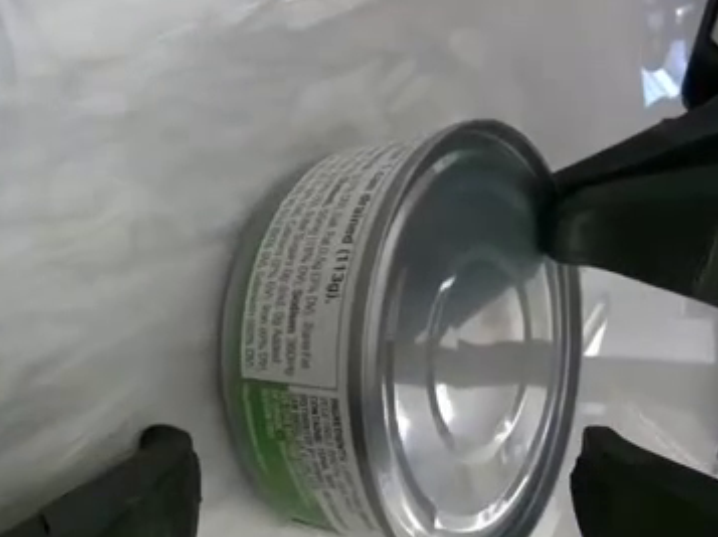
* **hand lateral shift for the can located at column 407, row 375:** 0.3 cm right
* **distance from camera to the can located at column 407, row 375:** 10.6 cm
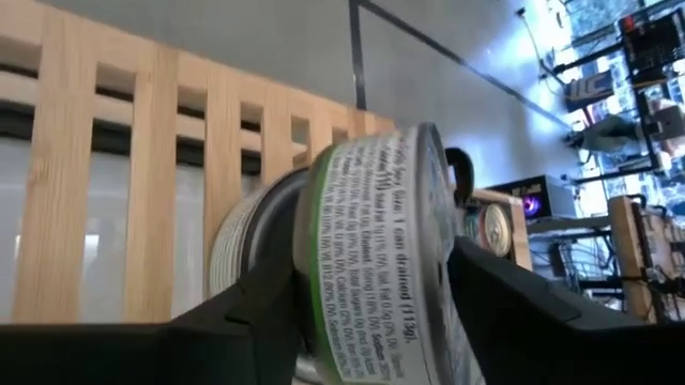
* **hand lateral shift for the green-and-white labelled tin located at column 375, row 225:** 0.3 cm left
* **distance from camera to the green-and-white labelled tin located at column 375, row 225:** 8.0 cm
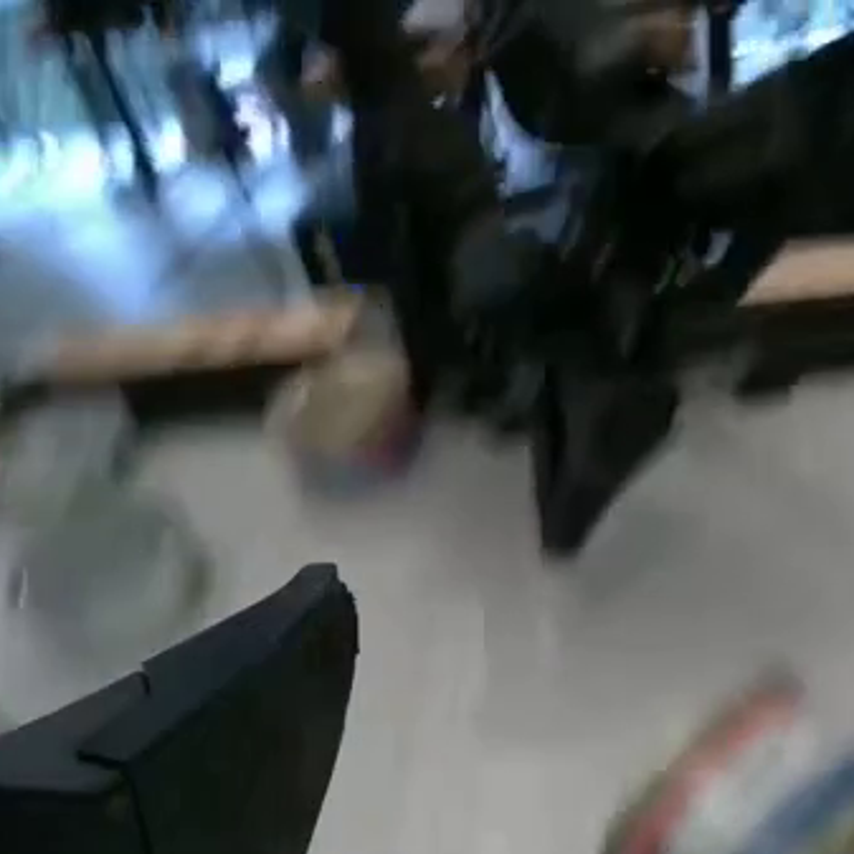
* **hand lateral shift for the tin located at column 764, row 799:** 4.2 cm right
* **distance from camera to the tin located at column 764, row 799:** 20.3 cm
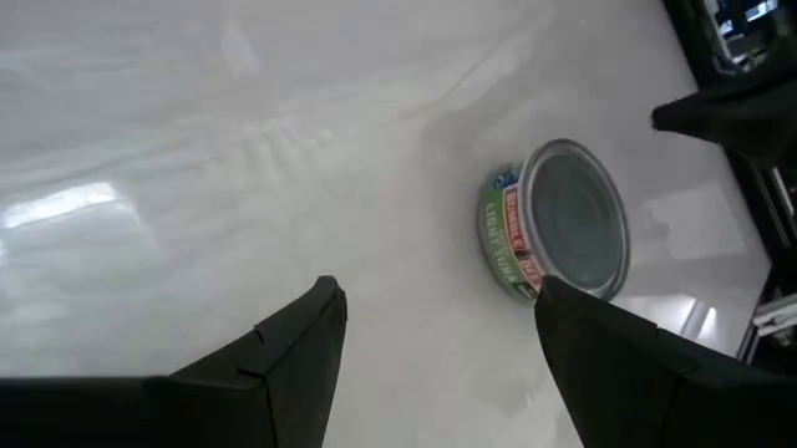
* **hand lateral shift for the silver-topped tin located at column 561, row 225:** 6.7 cm right
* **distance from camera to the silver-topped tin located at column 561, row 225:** 19.5 cm
